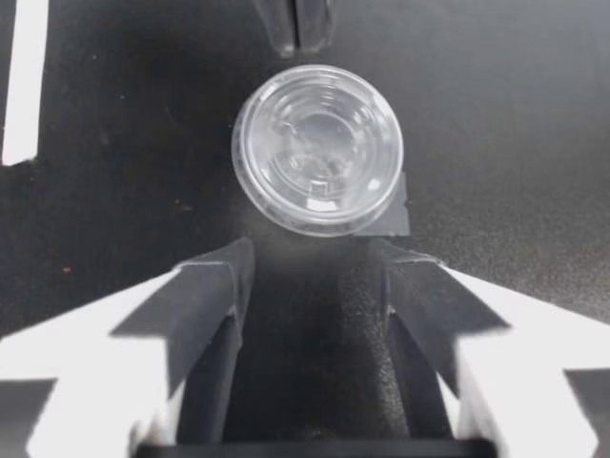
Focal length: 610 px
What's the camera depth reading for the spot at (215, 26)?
approx. 189 millimeters

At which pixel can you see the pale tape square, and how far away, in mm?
(393, 216), 183 millimeters

